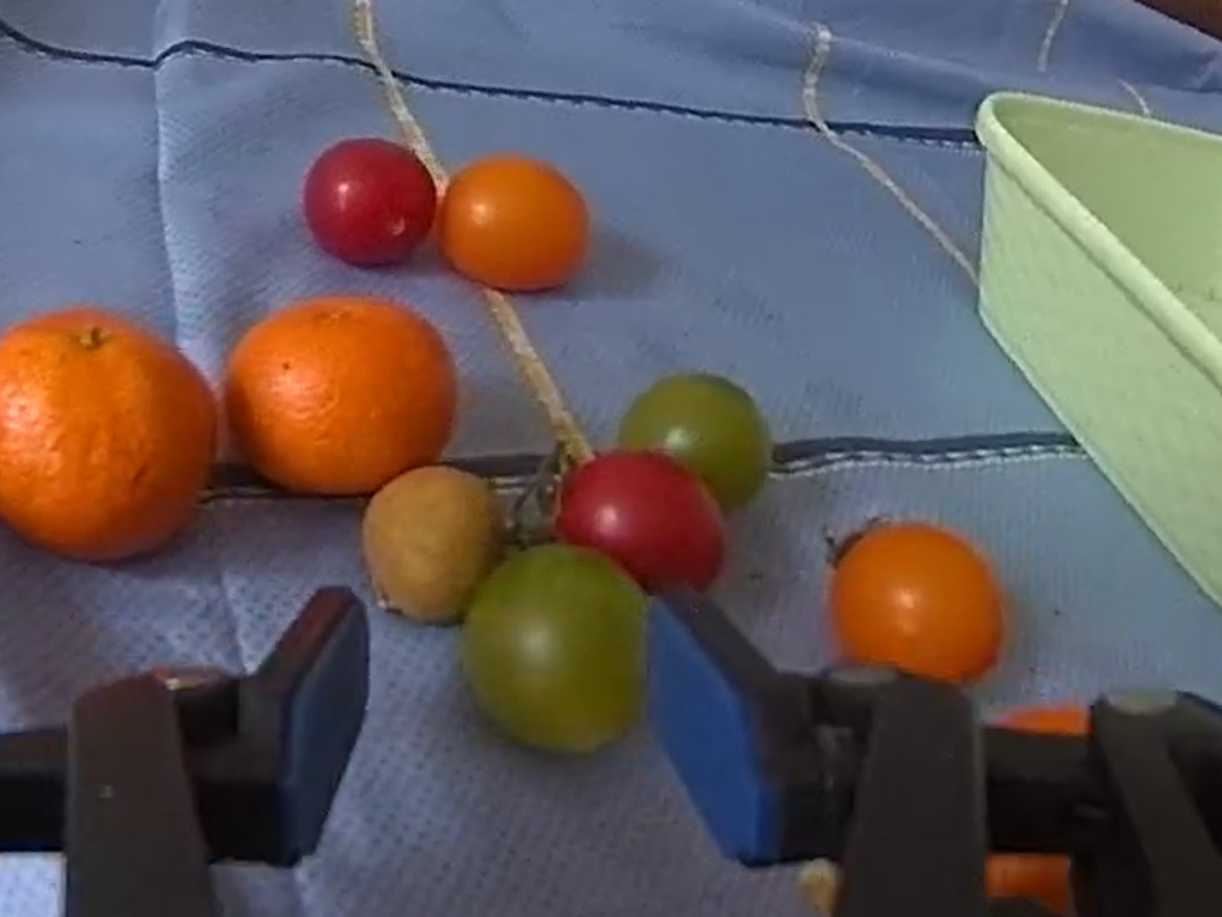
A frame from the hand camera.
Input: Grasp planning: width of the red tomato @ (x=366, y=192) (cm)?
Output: Looks like 2.7 cm.
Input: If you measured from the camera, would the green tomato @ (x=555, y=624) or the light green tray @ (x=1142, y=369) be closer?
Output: The green tomato is closest.
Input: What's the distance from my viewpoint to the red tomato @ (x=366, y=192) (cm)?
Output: 25.6 cm, roughly.
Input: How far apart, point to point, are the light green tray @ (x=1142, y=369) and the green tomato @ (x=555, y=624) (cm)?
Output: Approximately 16.1 cm.
